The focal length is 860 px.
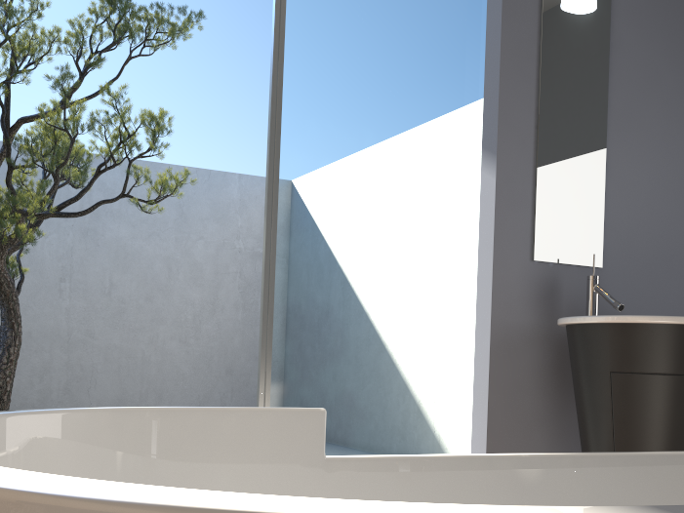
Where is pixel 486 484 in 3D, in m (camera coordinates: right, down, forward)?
(0.23, 0.37, 1.38)

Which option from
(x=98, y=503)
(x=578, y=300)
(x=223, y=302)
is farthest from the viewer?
(x=223, y=302)

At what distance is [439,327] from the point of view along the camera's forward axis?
3354 mm

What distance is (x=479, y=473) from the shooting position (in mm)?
1376

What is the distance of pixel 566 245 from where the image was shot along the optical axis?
351 cm

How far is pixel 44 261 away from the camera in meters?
8.33

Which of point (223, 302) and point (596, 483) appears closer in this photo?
point (596, 483)

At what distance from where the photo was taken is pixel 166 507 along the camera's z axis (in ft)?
1.33

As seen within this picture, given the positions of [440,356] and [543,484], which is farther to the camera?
[440,356]

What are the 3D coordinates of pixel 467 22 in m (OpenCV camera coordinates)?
(0.50, -0.92, 3.54)

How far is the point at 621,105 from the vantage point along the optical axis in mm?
3713

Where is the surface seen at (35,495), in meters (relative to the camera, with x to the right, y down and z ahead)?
(-0.16, 0.12, 0.43)

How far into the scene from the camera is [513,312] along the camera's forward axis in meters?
3.38

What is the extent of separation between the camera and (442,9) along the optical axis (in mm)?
3487

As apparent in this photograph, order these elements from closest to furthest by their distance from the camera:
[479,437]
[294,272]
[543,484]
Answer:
[543,484] < [294,272] < [479,437]

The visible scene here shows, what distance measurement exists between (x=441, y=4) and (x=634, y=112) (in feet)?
3.15

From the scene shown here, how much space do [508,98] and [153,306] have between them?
601 cm

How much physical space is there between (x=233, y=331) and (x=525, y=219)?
19.9 ft

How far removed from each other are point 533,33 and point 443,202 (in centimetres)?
77

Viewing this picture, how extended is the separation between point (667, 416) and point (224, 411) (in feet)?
6.91

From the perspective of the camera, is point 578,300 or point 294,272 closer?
point 294,272

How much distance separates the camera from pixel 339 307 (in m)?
3.17

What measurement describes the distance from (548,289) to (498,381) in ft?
1.45
